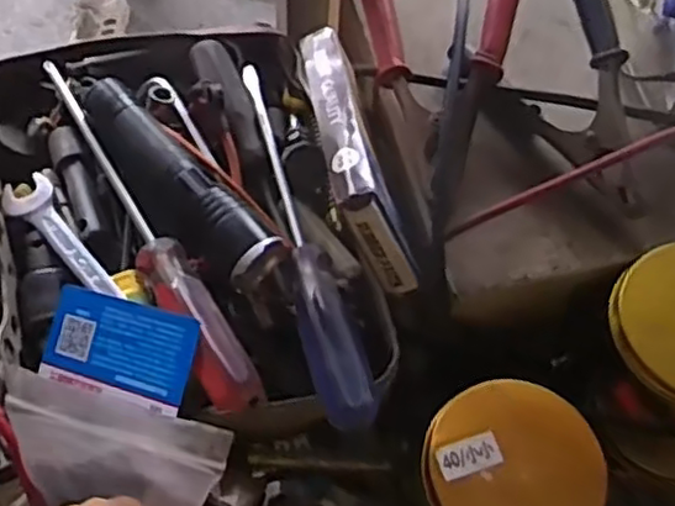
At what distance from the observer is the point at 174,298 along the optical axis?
0.378 metres

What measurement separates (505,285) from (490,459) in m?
0.087

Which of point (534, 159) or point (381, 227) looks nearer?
point (381, 227)

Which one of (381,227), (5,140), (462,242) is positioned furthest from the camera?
(5,140)

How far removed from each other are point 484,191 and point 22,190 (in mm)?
260

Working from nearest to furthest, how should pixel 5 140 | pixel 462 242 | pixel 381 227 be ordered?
pixel 381 227, pixel 462 242, pixel 5 140

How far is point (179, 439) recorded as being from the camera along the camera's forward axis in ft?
1.075

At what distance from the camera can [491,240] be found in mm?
407

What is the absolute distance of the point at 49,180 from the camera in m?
0.446

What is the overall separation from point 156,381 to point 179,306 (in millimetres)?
37

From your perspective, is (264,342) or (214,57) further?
(214,57)

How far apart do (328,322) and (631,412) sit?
0.169 m

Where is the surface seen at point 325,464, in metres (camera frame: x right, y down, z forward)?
(-0.006, 0.110, 0.408)

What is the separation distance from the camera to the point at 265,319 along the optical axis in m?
0.414

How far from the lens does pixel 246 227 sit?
39.2 centimetres

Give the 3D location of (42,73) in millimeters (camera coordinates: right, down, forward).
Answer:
(-173, -106, 454)

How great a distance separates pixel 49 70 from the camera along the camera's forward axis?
45.4cm

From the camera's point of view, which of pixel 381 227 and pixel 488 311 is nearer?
pixel 381 227

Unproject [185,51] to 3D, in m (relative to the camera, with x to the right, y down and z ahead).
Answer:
(-0.093, -0.124, 0.479)

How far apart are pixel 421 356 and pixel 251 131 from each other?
0.185m

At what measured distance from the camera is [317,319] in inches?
14.83

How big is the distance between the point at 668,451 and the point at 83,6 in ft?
5.369

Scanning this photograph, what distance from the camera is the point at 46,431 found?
346mm
